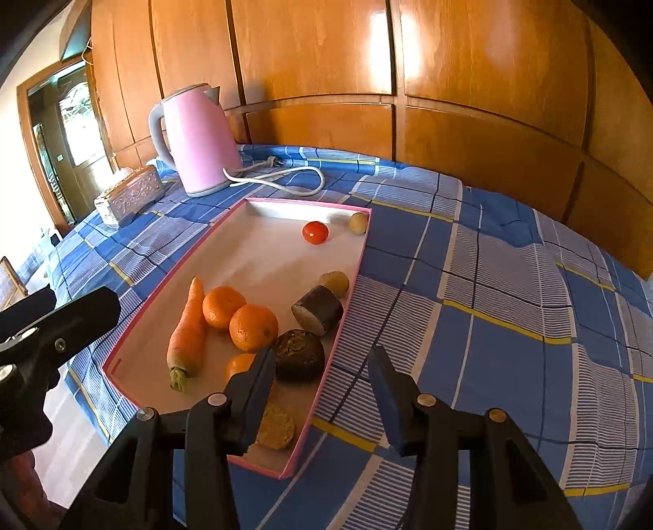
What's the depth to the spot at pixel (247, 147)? 0.557 metres.
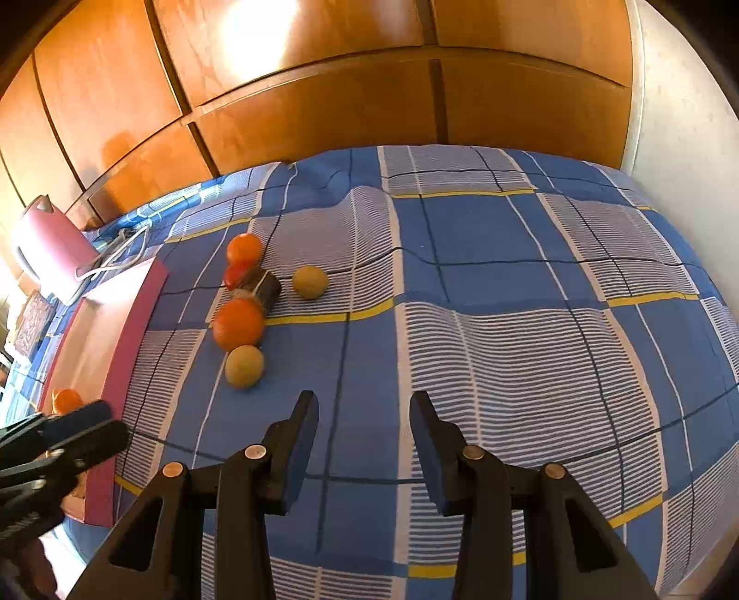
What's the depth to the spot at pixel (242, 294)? 0.195 metres.
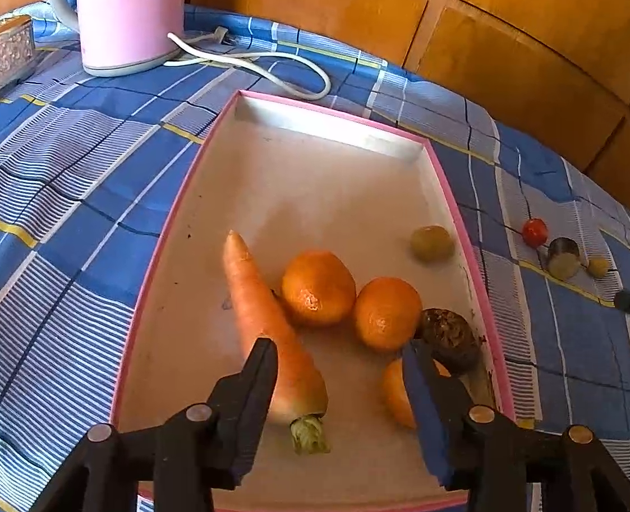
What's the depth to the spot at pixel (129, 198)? 0.218 metres.
